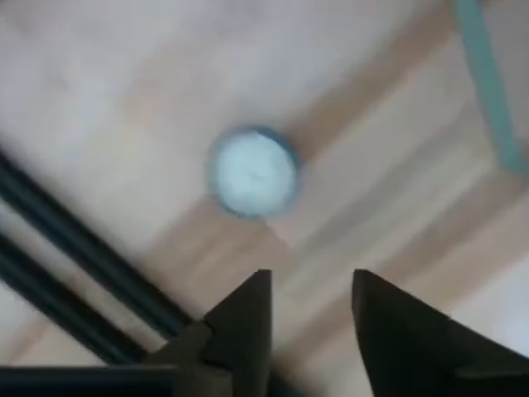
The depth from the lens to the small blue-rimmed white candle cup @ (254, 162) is 282mm.
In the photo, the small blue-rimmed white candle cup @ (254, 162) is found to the left of the gripper.
